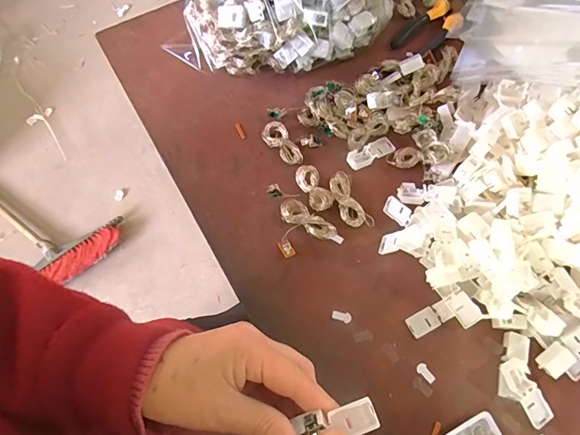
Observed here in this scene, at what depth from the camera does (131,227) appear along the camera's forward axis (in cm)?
121.9

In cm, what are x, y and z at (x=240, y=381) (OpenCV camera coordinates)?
(-3.0, 9.8, 24.3)

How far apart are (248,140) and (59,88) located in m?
1.336

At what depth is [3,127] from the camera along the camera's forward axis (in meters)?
1.368

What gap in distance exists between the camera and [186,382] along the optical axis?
0.778ft

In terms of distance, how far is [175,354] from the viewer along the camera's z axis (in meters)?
0.243

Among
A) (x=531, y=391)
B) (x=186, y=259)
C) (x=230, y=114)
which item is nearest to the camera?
(x=531, y=391)

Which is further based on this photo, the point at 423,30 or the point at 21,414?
the point at 423,30

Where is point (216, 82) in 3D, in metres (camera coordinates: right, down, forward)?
(-0.090, -0.165, 0.495)

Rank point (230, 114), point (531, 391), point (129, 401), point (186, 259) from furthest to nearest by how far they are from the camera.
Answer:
point (186, 259), point (230, 114), point (531, 391), point (129, 401)

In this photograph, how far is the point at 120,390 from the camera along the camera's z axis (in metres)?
0.236

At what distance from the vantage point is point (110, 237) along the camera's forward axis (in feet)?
3.755

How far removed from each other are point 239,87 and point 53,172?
41.15 inches

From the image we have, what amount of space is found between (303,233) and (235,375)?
0.187 m

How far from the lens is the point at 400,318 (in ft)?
1.221

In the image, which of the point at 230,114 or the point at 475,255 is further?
the point at 230,114

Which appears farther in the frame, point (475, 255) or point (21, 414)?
point (475, 255)

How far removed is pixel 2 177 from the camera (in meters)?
1.301

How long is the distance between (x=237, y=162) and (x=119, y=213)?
3.012 feet

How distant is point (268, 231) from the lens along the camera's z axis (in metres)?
0.414

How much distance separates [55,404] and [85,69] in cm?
151.0

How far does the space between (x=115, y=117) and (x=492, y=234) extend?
134.5cm

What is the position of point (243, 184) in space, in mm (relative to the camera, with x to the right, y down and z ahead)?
(-51, -35, 439)
